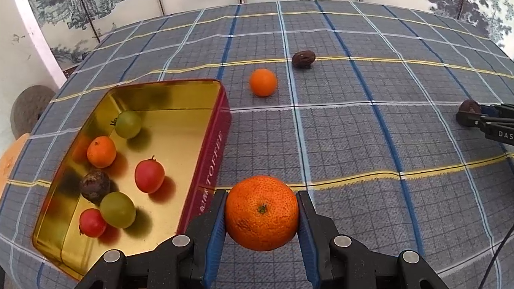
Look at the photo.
[INFO] the large orange mandarin located at 262,213_width: 1.2 inches
[INFO] depth of the dark brown fruit located at 95,186: 8.0 inches
[INFO] camera-to-green fruit located at 118,210 distance: 7.0 inches
[INFO] measured depth of the large orange mandarin located at 262,213: 3.6 inches
